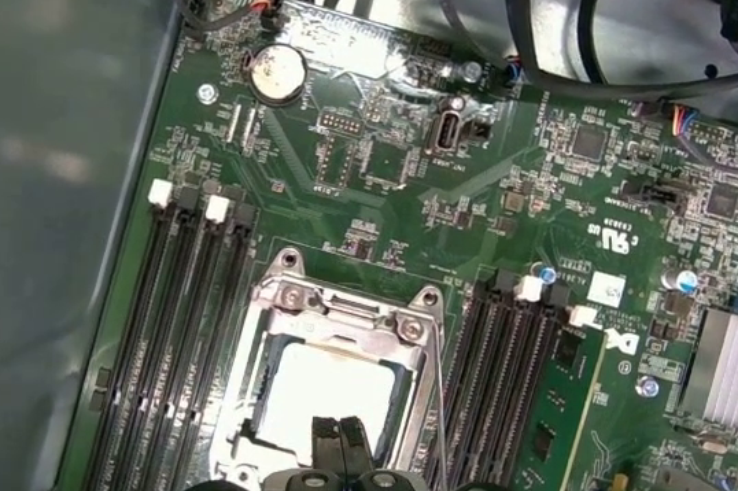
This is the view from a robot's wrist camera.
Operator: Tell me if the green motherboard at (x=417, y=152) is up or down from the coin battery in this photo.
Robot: down
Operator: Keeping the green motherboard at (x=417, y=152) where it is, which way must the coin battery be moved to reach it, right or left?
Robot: right
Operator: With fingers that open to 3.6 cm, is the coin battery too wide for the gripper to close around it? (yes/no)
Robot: no
